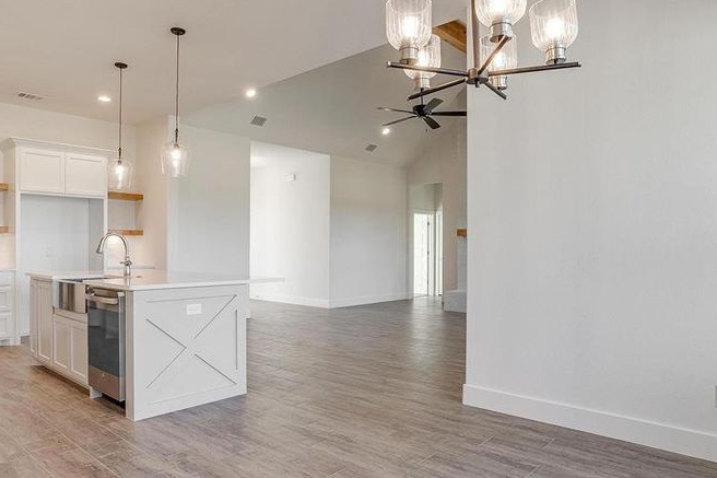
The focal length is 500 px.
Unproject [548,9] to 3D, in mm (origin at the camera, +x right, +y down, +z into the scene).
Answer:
(870, -1048, 2284)

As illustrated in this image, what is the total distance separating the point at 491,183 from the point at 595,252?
0.87 metres

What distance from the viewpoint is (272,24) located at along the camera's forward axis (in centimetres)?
419

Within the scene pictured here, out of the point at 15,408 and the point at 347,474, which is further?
the point at 15,408

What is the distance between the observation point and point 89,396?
3.94 metres

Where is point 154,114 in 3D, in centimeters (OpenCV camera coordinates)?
(-283, -172, 708)

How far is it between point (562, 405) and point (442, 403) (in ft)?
2.92

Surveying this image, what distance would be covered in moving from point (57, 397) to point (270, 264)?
6929mm

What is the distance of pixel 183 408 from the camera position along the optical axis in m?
3.62

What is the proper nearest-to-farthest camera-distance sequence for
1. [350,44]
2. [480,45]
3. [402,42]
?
1. [402,42]
2. [480,45]
3. [350,44]

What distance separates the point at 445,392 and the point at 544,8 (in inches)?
113

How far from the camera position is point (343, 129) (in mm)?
8985

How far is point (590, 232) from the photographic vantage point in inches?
123

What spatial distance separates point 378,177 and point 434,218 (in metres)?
2.61

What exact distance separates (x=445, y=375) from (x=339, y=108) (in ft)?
17.4

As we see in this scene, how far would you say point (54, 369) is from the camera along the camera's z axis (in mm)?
4487

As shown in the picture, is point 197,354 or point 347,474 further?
point 197,354

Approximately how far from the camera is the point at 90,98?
246 inches

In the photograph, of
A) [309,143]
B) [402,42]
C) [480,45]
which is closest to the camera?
[402,42]

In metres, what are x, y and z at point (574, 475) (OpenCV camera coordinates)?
(1.13, 1.23, 2.51)

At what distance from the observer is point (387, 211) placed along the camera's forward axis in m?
10.8

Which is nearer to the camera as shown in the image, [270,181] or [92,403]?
[92,403]

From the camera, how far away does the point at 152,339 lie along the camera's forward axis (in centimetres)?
346
